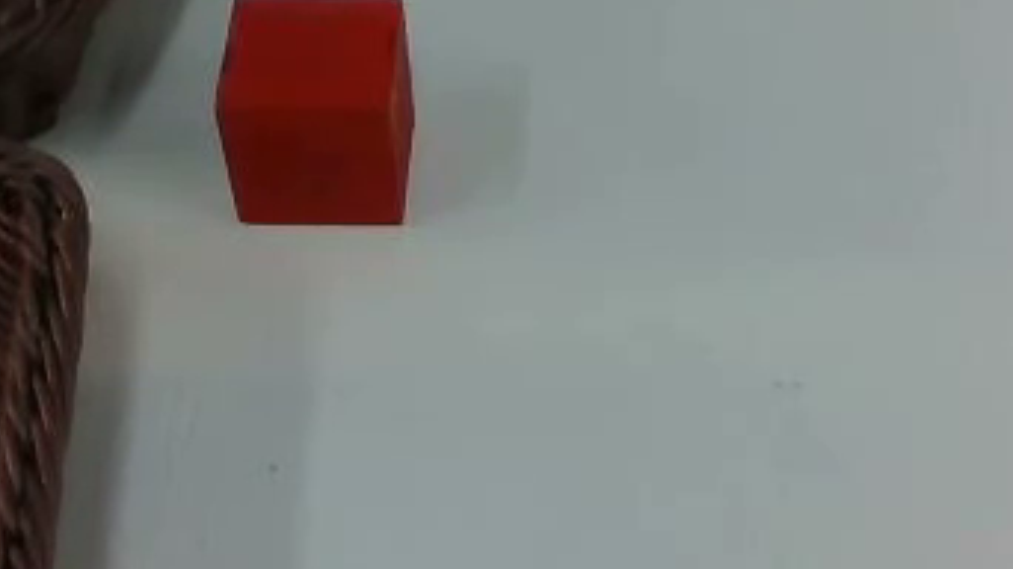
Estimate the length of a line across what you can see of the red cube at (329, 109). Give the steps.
Actual size ≈ 5.7 cm
Edge pixels: (217, 109), (413, 109)
Size in pixels = 413 − 217 = 196 px
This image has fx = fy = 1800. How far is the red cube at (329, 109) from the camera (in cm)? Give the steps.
Distance from the camera = focal length × actual size / size in pixels = 1800 × 5.7 / 196 = 52.3 cm
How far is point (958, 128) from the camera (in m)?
0.545
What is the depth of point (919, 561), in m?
0.448
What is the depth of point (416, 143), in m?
0.553
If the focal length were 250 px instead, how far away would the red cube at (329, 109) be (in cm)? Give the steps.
Distance from the camera = focal length × actual size / size in pixels = 250 × 5.7 / 196 = 7.3 cm
